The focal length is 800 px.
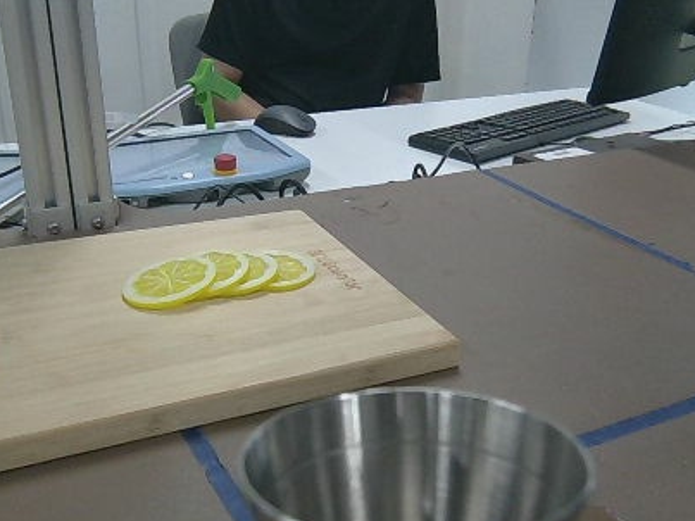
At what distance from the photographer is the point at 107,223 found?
0.624 m

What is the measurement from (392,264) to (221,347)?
0.622ft

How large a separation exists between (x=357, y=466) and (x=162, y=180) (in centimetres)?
87.8

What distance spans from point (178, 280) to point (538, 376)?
8.84 inches

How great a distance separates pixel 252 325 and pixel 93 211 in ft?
0.723

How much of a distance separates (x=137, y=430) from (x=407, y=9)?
1.504 m

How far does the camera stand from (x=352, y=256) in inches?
22.15

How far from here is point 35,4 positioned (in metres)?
0.549

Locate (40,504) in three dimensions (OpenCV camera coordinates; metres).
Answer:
(-0.133, 0.106, 0.342)

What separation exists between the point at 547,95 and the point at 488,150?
50.3 cm

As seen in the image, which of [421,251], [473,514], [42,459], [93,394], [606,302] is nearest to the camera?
[473,514]

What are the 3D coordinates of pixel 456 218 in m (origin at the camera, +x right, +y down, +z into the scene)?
(0.093, -0.036, 0.689)

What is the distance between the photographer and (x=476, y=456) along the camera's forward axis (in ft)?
0.541

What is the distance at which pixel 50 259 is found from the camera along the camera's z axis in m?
0.540

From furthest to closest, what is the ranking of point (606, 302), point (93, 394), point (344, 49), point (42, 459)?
point (344, 49), point (606, 302), point (93, 394), point (42, 459)

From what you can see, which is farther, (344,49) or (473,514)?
(344,49)

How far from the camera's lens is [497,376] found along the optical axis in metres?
0.451

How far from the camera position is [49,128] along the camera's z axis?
581 millimetres

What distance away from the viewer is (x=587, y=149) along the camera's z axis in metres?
1.043

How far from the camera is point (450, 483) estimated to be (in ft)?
0.549

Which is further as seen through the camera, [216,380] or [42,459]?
[216,380]

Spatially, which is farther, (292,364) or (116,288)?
(116,288)

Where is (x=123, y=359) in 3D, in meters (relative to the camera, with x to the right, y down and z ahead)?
(-0.119, 0.053, 0.422)
